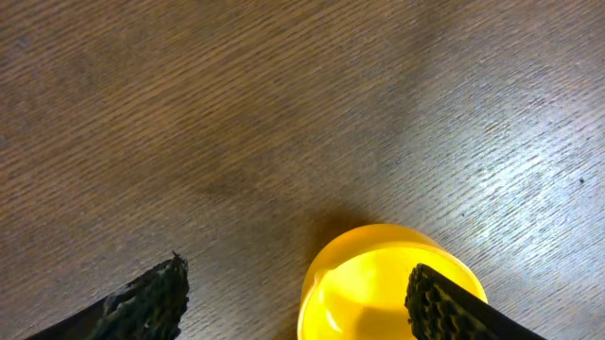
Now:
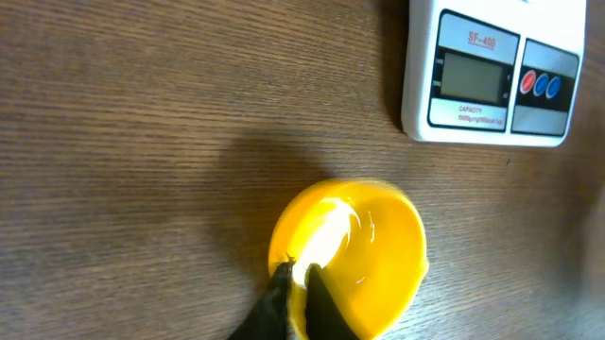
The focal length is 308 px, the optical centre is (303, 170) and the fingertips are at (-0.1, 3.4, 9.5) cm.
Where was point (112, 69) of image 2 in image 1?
[109, 68]
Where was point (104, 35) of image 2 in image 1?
[87, 44]
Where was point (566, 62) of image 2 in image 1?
out of view
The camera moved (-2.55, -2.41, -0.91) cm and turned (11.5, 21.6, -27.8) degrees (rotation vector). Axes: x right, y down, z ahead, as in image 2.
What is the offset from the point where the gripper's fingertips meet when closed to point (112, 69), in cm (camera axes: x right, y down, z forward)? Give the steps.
Match in image 1: (109, 68)
Lens distortion: small
With the camera's turn undone = (109, 68) rotated by (-11.5, -21.6, 27.8) degrees = (9, -18)
Parallax in x = 9 - 112 = -103 px
Pixels from centre = 9 - 303 = -294 px
Depth = (focal length × move right - pixels from centre × move ahead) / parallax = (308 × (-2.55) - (-294) × (-0.91)) / (-103) = (-785.4 - 267.54) / (-103) = -1052.94 / (-103) = 10.2 cm
Right of the camera = (x - centre x) × depth / focal length = (112 - 303) × 10.2 / 308 = -6.3 cm
Down from the camera = (y - centre y) × depth / focal length = (69 - 170) × 10.2 / 308 = -3.3 cm
From the fingertips = (right, down, depth) - fingertips = (-6.3, -3.3, 10.2) - (-0.1, 3.4, 9.5) = (-6.2, -6.7, 0.7) cm
Would closing now pinch that exact spot? no
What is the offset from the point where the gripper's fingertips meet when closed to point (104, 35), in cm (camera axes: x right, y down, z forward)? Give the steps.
Match in image 1: (87, 44)
Lens distortion: small
With the camera's turn undone = (87, 44) rotated by (-11.5, -21.6, 27.8) degrees = (-1, -57)
Parallax in x = -1 - 104 = -105 px
Pixels from centre = -1 - 303 = -304 px
Depth = (focal length × move right - pixels from centre × move ahead) / parallax = (308 × (-2.55) - (-304) × (-0.91)) / (-105) = (-785.4 - 276.64) / (-105) = -1062.04 / (-105) = 10.1 cm
Right of the camera = (x - centre x) × depth / focal length = (104 - 303) × 10.1 / 308 = -6.5 cm
Down from the camera = (y - centre y) × depth / focal length = (35 - 170) × 10.1 / 308 = -4.4 cm
From the fingertips = (right, down, depth) - fingertips = (-6.5, -4.4, 10.1) - (-0.1, 3.4, 9.5) = (-6.4, -7.8, 0.6) cm
Would closing now pinch that exact spot? no
